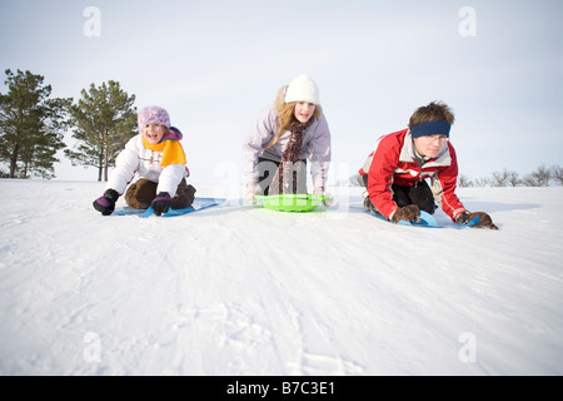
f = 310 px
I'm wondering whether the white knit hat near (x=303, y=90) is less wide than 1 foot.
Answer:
Yes.
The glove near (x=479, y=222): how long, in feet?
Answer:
0.8 feet.
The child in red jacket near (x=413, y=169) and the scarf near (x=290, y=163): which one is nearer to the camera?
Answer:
The child in red jacket.
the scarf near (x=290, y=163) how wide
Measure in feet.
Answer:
0.5 feet.
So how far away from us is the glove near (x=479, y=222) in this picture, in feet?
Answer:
5.9 feet.
